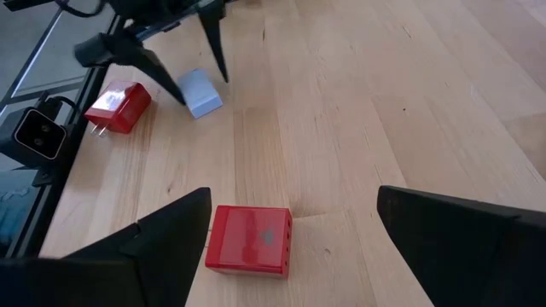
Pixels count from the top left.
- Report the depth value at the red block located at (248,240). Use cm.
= 19.2
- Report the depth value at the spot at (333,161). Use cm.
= 24.4
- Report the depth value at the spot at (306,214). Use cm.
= 22.2
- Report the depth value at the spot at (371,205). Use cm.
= 21.6
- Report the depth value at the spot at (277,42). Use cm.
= 35.2
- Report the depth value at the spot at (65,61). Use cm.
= 204.8
